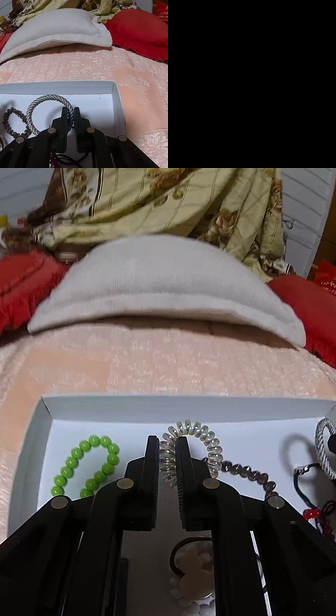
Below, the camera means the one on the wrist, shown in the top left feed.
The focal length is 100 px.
From the spot at 8,110 to the grey pillow at pixel 54,32 it is 23.1 cm.
In the real scene, the spot at 136,99 and the spot at 23,46 are separated by 34.6 cm, point to point.
From where the picture was taken, the grey pillow at pixel 54,32 is about 25.3 cm away.
Weighing the spot at 51,150 against the spot at 8,110 for camera distance, the nearer is the spot at 51,150.
The spot at 136,99 sits 16.5 cm from the camera.
The camera's distance to the spot at 115,70 is greater than its distance to the spot at 61,86 by 4.0 cm.
The distance between the lens and the spot at 23,46 is 27.7 cm.
